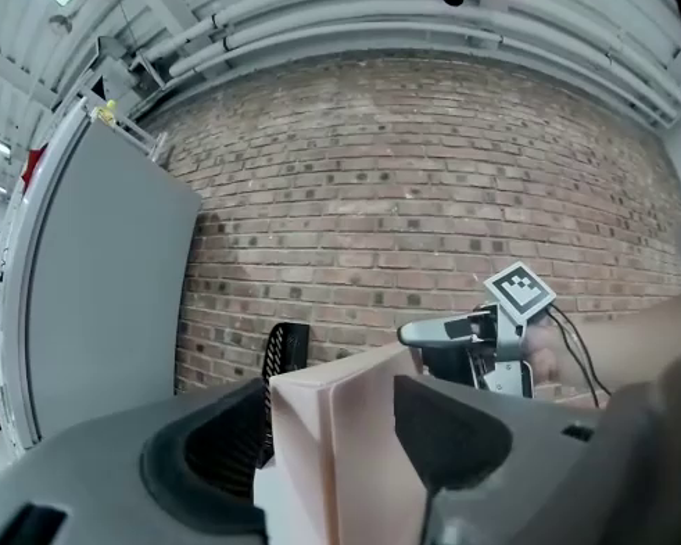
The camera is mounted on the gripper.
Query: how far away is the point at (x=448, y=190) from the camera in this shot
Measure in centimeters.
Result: 64.3
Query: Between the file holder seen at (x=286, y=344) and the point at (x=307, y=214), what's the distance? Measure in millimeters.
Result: 437
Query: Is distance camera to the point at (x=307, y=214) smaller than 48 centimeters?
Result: no
